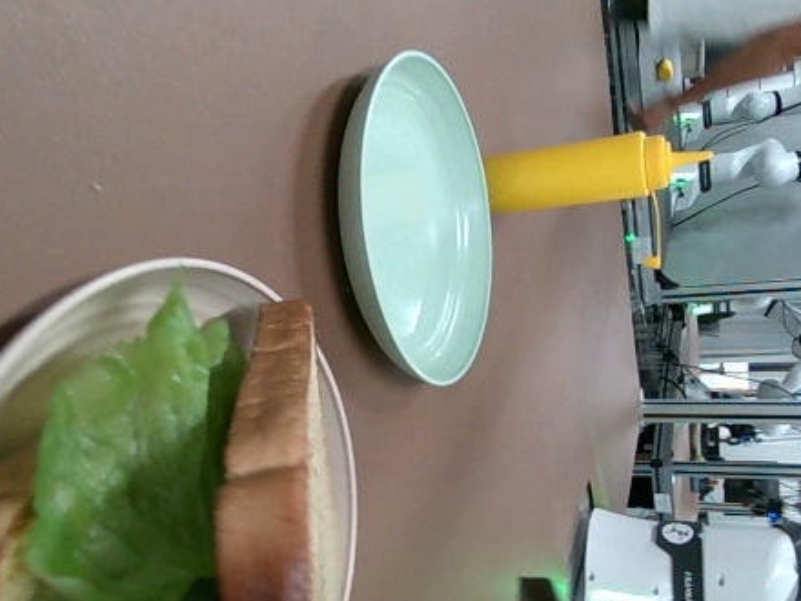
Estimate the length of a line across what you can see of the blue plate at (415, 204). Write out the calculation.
Real size ~ 19.1 cm
Edges: (402, 54), (427, 380)
Size in the image = sqrt((427 - 402)**2 + (380 - 54)**2) = 327 px
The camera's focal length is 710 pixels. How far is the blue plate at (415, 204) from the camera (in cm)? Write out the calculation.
Depth = focal length * real size / size in the image = 710 * 19.1 / 327 = 41.5 cm
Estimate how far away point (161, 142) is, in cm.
26.4
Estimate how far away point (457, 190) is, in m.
0.502
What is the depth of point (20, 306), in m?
0.209
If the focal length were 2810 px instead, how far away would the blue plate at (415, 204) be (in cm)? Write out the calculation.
Depth = focal length * real size / size in the image = 2810 * 19.1 / 327 = 164.1 cm
